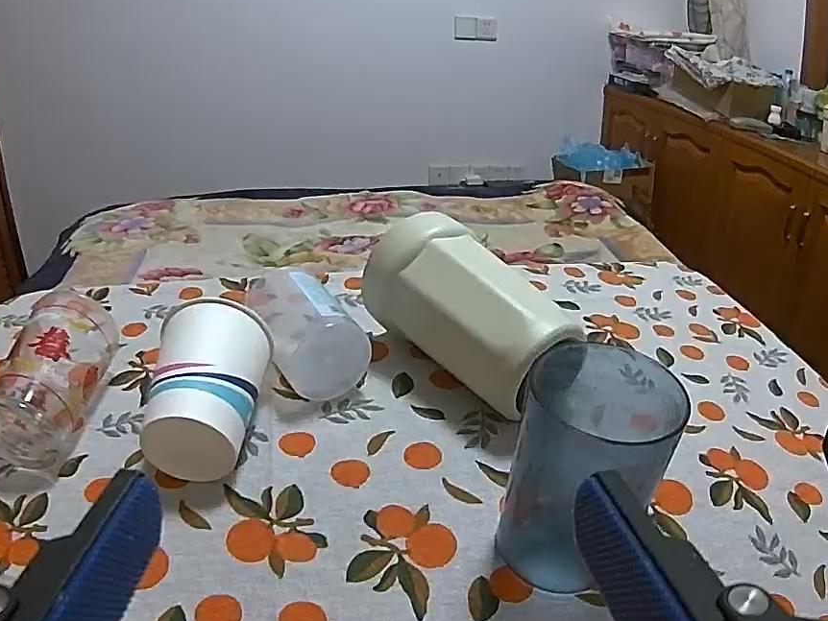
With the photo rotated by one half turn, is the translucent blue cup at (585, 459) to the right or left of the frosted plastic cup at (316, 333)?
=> left
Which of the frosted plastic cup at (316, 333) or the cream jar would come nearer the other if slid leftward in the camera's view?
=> the cream jar
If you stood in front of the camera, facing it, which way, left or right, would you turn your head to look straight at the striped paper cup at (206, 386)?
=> right
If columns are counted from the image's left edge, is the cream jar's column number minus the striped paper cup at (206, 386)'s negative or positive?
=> positive
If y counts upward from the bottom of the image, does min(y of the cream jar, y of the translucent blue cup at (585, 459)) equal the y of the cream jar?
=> no
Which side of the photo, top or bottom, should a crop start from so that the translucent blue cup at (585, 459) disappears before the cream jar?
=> bottom
